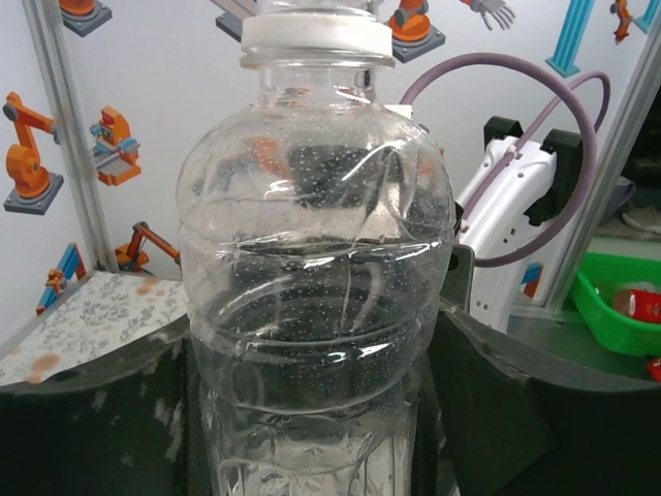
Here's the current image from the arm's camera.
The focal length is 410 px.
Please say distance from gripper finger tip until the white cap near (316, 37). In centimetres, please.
8.8
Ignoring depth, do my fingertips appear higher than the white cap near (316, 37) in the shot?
no
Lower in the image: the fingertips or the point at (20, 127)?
the fingertips
